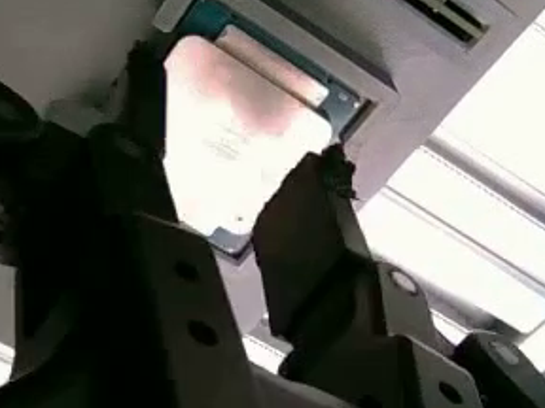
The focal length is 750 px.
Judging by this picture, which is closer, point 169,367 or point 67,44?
point 169,367

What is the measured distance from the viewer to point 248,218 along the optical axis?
0.19 m

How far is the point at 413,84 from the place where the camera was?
0.19m

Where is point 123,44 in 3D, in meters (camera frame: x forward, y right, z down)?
(0.180, -0.036, -0.039)

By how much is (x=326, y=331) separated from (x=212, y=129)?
0.224ft

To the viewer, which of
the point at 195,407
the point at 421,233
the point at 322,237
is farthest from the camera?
the point at 421,233

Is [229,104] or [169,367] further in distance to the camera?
[229,104]

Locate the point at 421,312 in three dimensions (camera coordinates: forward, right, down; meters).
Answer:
(0.123, 0.023, 0.017)

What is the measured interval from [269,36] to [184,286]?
0.10 metres

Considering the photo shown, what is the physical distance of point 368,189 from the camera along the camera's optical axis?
0.668ft

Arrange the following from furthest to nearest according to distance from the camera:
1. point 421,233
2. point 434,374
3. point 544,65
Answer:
point 421,233 > point 544,65 > point 434,374

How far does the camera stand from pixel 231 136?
0.582ft

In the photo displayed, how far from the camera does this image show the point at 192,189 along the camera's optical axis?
0.18 metres

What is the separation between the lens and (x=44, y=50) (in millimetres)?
179

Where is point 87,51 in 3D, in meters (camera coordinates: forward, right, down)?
(0.180, -0.045, -0.037)

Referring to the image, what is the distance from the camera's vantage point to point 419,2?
0.16 meters

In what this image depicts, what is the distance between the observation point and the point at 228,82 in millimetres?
171

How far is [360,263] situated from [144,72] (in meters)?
0.05

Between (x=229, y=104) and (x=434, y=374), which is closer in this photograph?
(x=434, y=374)

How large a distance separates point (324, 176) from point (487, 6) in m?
0.05

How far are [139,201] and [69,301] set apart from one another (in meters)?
0.02

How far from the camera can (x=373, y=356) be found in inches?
4.20

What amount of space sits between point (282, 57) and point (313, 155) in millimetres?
31
